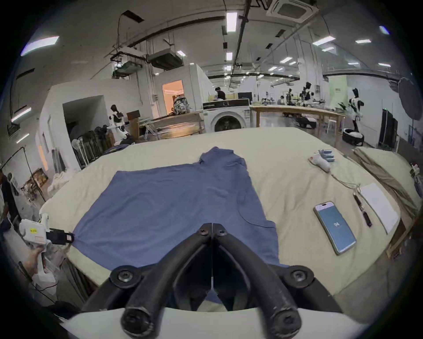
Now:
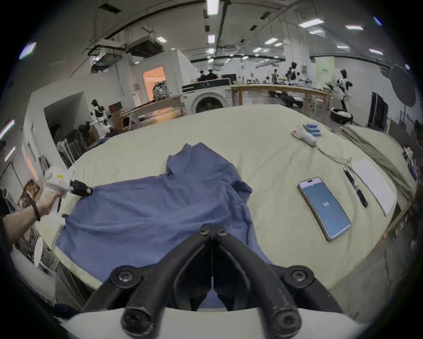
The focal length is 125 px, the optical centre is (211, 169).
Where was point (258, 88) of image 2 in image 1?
[274, 109]
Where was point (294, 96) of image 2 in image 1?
[307, 117]
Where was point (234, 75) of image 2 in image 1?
[250, 94]
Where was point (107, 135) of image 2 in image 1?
[123, 141]
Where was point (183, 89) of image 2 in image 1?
[204, 106]
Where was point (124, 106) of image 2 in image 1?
[142, 115]
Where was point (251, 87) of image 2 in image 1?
[268, 109]
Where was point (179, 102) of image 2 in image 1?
[199, 119]
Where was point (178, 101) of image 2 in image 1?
[198, 117]
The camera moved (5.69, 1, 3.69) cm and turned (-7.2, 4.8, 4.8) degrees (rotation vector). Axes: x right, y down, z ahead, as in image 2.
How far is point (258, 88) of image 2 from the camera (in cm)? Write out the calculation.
In image 1: (274, 109)
Lens distortion: too large to triangulate
Depth by eye ≈ 127.1 cm
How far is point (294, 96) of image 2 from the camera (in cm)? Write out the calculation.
In image 1: (307, 117)
Lens distortion: too large to triangulate
Depth by eye ≈ 298.4 cm
